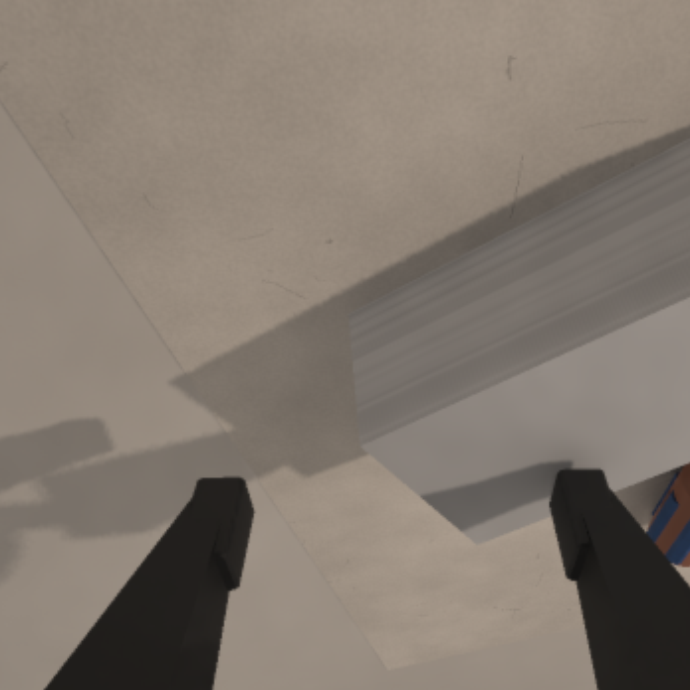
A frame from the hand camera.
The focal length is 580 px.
Prompt: From this vantage point, how far off is the block @ (653, 318)?
Response: ~0.084 m

Prompt: From this vantage point, how far off is the point at (468, 143)?
Response: ~0.097 m

Prompt: From this vantage point, how far off is the point at (157, 554)?
Response: ~0.103 m

Prompt: From this vantage point, how far off is the point at (24, 189)?
Response: ~0.101 m

Prompt: From this vantage point, how far off is the point at (175, 110)?
Response: ~0.092 m

